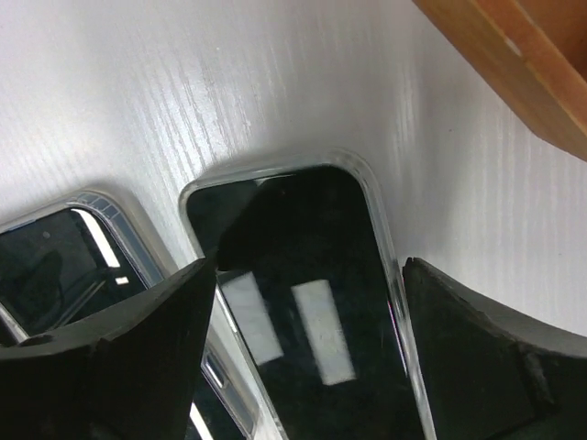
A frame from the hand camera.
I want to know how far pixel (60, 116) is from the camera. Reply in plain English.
From where the picture was taken, pixel (60, 116) is about 15.0 centimeters away.
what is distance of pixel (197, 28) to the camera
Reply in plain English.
In camera coordinates, pixel (197, 28) has a depth of 13.2 centimeters.
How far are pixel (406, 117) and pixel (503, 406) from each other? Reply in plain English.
The 3D distance between pixel (406, 117) and pixel (503, 406) comes to 9.5 centimeters.
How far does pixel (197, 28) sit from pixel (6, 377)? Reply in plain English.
Straight-line distance, pixel (6, 377) to pixel (197, 28): 11.6 centimeters.
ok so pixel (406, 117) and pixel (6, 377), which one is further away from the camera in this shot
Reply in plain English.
Between pixel (406, 117) and pixel (6, 377), the greater distance from the camera belongs to pixel (406, 117).
